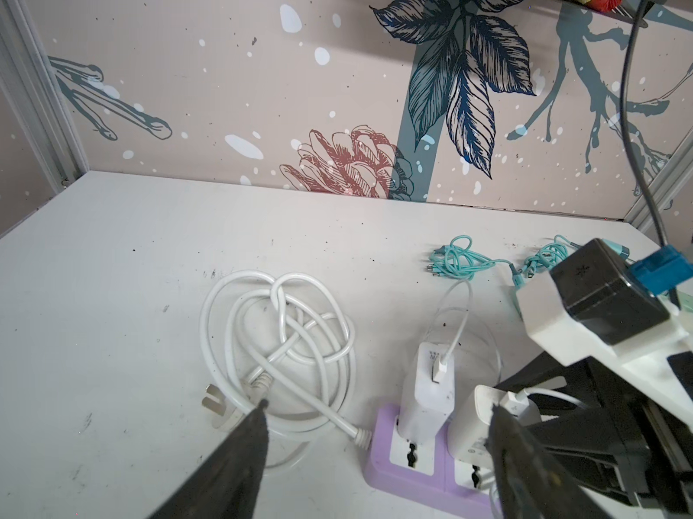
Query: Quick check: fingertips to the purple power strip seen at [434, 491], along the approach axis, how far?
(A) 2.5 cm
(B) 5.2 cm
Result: B
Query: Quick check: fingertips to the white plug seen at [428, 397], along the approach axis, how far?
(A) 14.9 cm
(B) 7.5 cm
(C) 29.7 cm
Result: B
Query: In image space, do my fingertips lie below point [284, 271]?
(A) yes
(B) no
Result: A
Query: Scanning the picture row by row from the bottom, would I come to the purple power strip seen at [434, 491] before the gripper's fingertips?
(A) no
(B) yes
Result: B
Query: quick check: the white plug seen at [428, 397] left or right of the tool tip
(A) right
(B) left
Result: A
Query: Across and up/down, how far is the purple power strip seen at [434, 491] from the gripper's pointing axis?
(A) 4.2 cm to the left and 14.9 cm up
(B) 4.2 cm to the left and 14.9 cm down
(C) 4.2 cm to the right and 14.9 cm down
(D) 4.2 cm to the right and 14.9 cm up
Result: C
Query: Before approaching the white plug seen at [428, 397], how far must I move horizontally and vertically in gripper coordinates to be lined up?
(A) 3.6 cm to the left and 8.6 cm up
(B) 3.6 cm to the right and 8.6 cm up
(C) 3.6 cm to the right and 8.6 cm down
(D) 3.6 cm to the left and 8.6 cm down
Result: C
